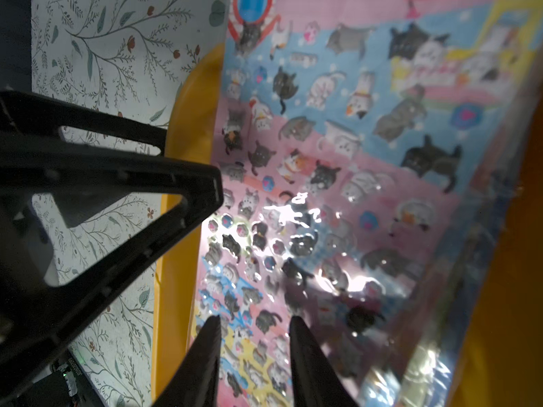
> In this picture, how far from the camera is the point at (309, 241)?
Approximately 8.9 centimetres.
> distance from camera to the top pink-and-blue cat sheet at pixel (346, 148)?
Approximately 7.6 centimetres.
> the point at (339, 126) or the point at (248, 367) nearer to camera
The point at (339, 126).
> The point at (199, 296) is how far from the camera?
Approximately 13.8 centimetres.
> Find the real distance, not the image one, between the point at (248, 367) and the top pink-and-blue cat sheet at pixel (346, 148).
Approximately 11.7 centimetres.
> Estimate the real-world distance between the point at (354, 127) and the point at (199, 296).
Approximately 12.2 centimetres.
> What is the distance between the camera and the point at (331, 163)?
Approximately 8.0 centimetres.
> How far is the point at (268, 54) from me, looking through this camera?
Approximately 8.6 centimetres.
